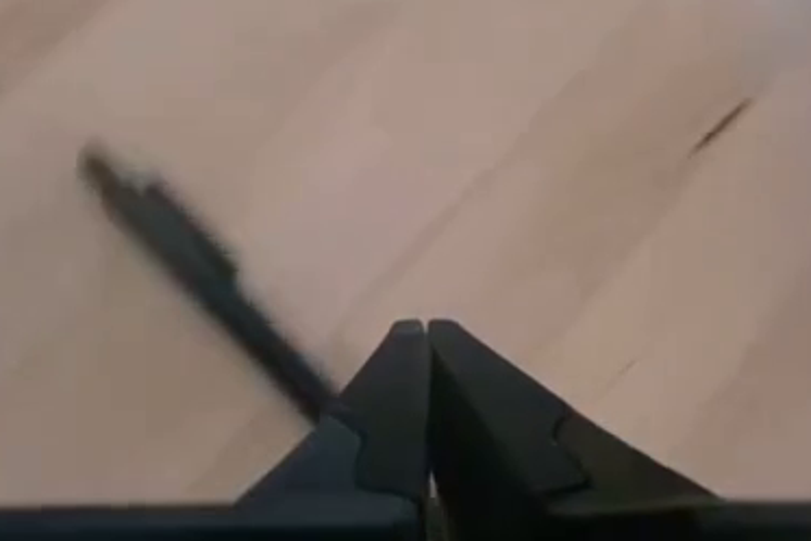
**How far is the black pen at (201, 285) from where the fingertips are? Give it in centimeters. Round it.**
7

